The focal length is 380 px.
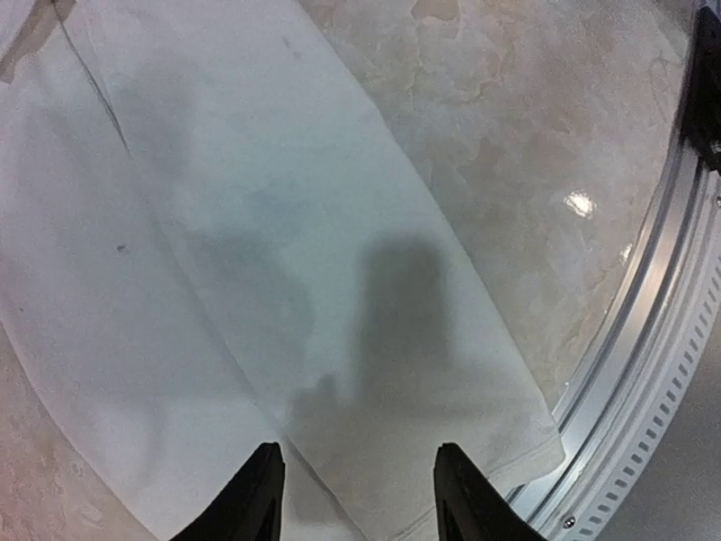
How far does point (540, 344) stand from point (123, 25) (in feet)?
0.982

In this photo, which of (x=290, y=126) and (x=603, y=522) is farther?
(x=603, y=522)

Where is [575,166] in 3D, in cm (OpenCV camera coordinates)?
(13.0, -5.9, 19.9)

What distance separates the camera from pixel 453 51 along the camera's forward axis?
189 mm

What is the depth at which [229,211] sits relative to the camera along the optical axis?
0.173m

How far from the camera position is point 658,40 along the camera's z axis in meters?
0.214

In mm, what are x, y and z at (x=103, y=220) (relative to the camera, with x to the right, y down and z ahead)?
(-129, -23, 164)

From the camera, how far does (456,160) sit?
189 mm

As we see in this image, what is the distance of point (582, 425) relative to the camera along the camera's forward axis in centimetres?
20.2

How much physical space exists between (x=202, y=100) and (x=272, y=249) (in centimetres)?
8.4

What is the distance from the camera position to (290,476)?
0.589 ft

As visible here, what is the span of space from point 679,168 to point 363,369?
27.4cm

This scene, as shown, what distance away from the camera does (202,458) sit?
0.173m

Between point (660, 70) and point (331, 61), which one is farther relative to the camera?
point (660, 70)

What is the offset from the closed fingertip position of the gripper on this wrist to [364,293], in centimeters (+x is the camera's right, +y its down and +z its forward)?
(0.3, -3.9, 9.1)

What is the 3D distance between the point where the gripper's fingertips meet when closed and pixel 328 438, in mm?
97

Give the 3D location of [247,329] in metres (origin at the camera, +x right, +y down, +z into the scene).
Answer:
(-0.053, 0.031, 0.176)

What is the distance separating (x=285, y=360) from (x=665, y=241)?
261 mm

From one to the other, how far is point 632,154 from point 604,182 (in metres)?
0.039

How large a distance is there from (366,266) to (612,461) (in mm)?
225

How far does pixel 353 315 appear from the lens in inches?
7.19

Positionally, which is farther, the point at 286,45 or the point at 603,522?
the point at 603,522

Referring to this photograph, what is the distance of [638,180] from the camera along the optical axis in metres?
0.206

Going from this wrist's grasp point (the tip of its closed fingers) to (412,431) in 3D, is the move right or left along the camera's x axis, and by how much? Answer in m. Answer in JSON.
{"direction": "right", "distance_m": 0.029}

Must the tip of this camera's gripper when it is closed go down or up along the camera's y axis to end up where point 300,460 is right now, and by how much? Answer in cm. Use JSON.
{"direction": "down", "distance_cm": 4.9}
